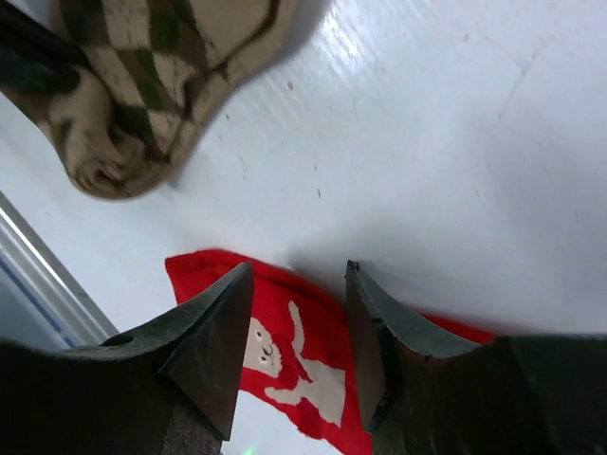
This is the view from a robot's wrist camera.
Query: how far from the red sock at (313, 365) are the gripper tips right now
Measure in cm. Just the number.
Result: 4.3
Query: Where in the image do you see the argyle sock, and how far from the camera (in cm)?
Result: (161, 66), 13.6 cm
